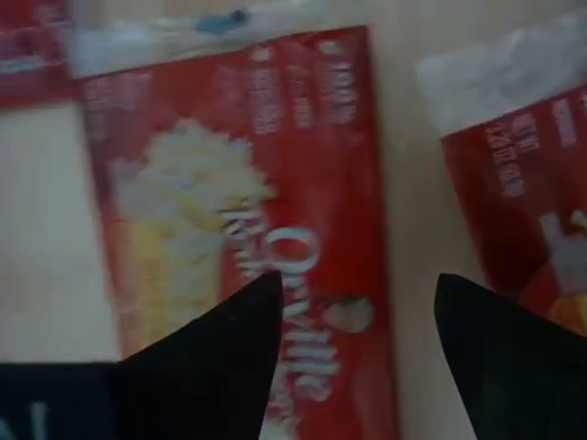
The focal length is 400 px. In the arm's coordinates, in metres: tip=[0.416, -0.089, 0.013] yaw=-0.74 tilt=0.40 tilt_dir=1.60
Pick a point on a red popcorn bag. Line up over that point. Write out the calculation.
Red popcorn bag: at (577, 126)
Spot straight below the gripper: (377, 280)
Offset right in the picture: about 0.054 m
Offset up in the picture: about 0.045 m
Picture right, in the arm's axes = (cos(yaw), sin(yaw)) = (cos(-0.74), sin(-0.74)) = (0.738, -0.674)
Picture up, in the arm's axes = (-sin(yaw), cos(yaw)) = (0.674, 0.738)
Move = offset right * picture right + offset up * picture up = 0.054 * (0.738, -0.674) + 0.045 * (0.674, 0.738) = (0.070, -0.003) m
New position = tip + move = (0.416, -0.089) + (0.070, -0.003) = (0.486, -0.092) m
Length of the move = sqrt(0.070^2 + (-0.003)^2) = 0.070 m
Lined up before the move (within 0.02 m)? 0.070 >= 0.02, so no
